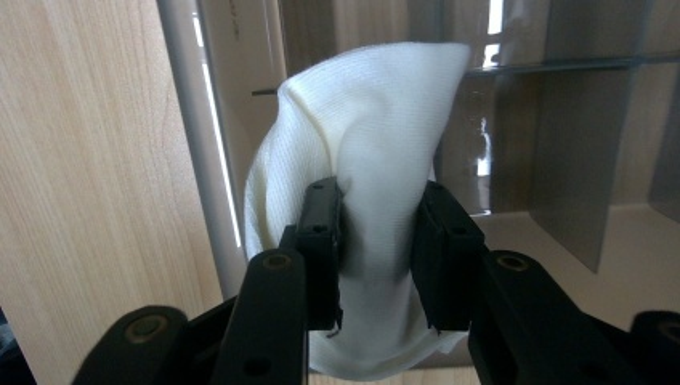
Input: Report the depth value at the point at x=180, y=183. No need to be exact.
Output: 7 inches.
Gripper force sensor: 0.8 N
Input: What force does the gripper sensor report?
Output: The gripper force sensor reports 0.8 N.
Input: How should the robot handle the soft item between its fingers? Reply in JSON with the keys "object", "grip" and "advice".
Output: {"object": "white cloth", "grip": "gentle but secure", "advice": "Move it slowly and keep loose edges from catching on the container."}
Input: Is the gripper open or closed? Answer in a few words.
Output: Partly closed, around something
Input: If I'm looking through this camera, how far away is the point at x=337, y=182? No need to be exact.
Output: 4 inches.
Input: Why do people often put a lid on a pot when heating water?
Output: A lid keeps heat in, so the water boils faster.
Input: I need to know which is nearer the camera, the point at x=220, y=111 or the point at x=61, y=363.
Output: The point at x=220, y=111.
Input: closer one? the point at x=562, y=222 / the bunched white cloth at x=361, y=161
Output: The bunched white cloth at x=361, y=161.
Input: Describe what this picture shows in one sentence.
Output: A black two-fingered gripper holds a white cloth above a clear plastic container with dividers, next to a light wood-grain surface.
